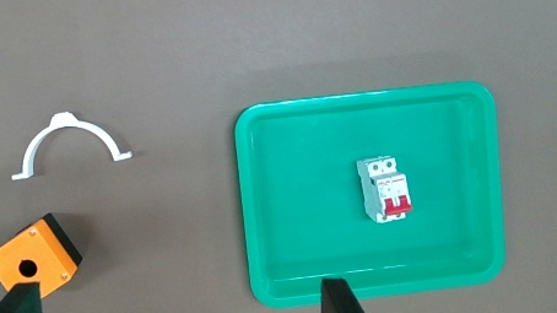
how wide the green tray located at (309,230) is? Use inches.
My estimate is 13.1 in.
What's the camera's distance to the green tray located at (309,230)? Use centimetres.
It's roughly 63.0 cm from the lens.
